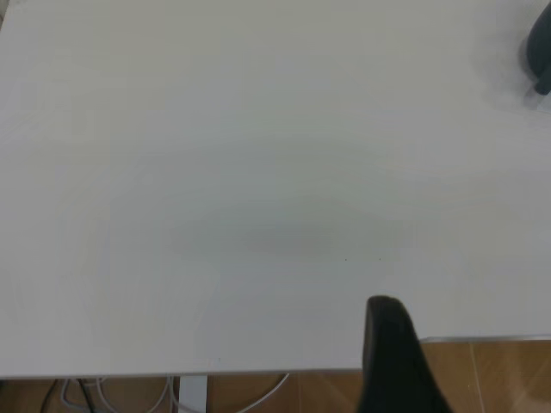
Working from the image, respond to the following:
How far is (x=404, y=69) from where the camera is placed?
544 millimetres

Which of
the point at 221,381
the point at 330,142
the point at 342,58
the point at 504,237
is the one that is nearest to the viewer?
the point at 504,237

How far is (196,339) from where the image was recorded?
1.418 ft

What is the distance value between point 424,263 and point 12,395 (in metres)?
1.022

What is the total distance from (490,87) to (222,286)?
332mm

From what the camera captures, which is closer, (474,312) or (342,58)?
(474,312)

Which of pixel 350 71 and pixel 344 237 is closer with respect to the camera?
pixel 344 237

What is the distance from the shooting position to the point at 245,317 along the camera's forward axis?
1.442 ft

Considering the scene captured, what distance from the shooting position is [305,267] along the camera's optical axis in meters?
0.457

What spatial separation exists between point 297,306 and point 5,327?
240 millimetres

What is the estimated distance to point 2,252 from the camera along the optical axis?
1.519 feet

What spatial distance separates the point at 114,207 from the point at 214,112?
13.5 cm

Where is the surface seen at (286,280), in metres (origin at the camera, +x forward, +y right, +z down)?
(0.452, 0.004, 0.058)

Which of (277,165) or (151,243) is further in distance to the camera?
(277,165)

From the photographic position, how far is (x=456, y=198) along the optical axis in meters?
0.483

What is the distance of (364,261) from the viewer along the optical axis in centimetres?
45.9

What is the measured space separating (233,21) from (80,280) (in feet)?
1.024

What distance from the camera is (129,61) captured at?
549 millimetres

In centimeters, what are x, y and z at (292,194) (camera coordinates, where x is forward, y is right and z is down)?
(48.6, 1.0, -1.7)

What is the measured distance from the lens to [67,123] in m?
0.518

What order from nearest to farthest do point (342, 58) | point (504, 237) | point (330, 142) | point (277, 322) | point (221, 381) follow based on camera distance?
point (277, 322) → point (504, 237) → point (330, 142) → point (342, 58) → point (221, 381)

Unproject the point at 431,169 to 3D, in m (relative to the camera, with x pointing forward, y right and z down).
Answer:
(0.496, 0.141, -0.040)

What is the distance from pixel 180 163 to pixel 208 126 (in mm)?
48
